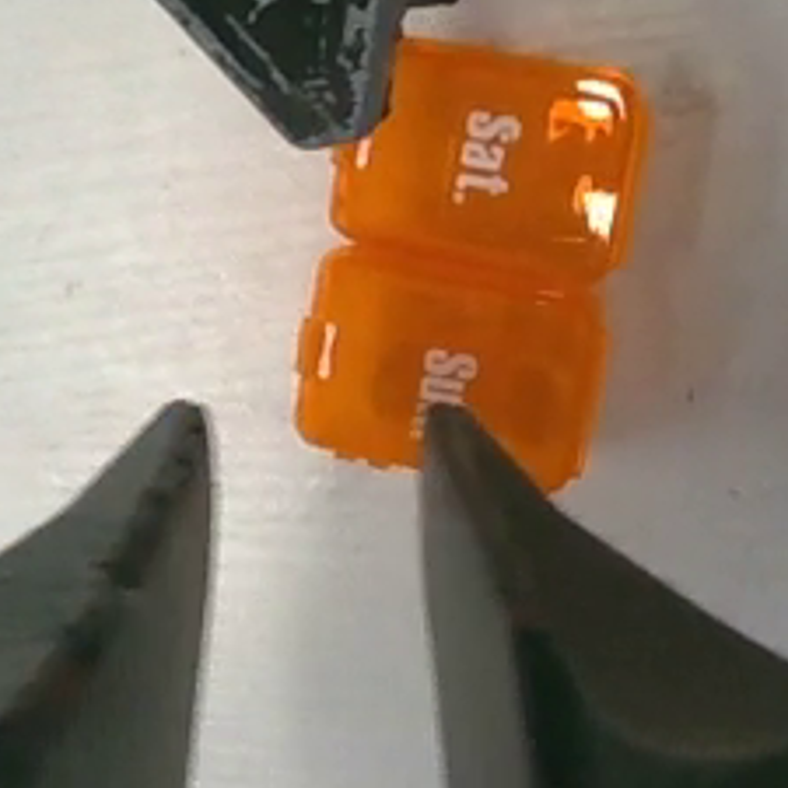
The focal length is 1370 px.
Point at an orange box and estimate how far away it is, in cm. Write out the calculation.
Pixel: (401, 334)
Edge pixels: (299, 343), (595, 398)
Apparent span = sqrt((595 - 299)^2 + (398 - 343)^2) = 301 px
Real span ≈ 4.1 cm
Distance = focal length * real span / apparent span = 1370 * 4.1 / 301 = 18.7 cm
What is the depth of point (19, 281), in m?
0.223
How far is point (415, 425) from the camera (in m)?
0.184
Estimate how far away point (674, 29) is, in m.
0.195
